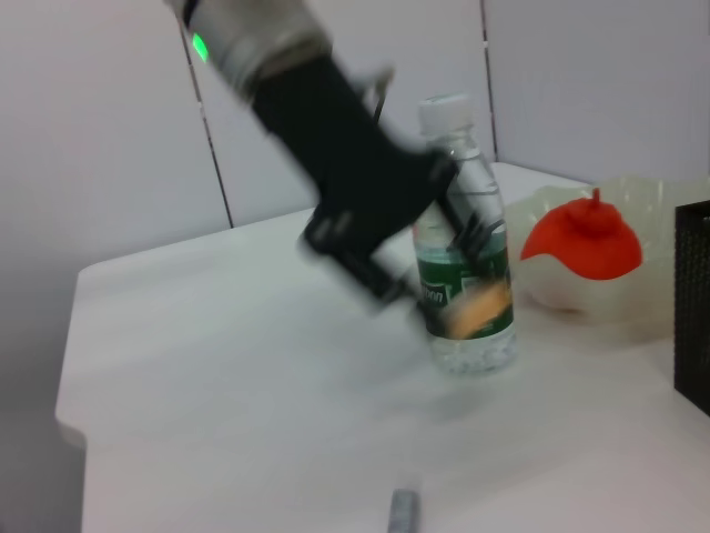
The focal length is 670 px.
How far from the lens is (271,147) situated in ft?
2.978

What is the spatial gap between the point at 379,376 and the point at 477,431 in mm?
96

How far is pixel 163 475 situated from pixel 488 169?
0.876ft

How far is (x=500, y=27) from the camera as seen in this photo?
91.1cm

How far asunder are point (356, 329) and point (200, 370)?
0.126 m

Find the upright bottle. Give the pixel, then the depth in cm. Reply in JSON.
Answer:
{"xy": [465, 279], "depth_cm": 41.5}

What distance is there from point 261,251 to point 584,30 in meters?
0.439

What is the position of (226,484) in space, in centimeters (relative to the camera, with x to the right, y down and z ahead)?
(-7.6, 12.1, 37.8)

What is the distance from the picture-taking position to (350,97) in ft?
1.057

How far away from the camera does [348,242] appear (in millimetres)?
323

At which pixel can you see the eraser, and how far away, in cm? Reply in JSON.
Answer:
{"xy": [479, 312], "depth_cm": 42.0}

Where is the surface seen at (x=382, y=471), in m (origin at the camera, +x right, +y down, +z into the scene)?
(0.011, 0.110, 0.365)

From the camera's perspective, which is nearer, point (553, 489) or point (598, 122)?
point (553, 489)

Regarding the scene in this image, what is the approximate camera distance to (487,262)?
0.414m

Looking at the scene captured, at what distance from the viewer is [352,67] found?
909 mm

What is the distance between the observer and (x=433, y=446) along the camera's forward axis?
14.87 inches

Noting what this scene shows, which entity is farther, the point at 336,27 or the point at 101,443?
the point at 336,27

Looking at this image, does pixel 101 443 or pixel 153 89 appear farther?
pixel 153 89

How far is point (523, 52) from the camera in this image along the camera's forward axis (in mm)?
878
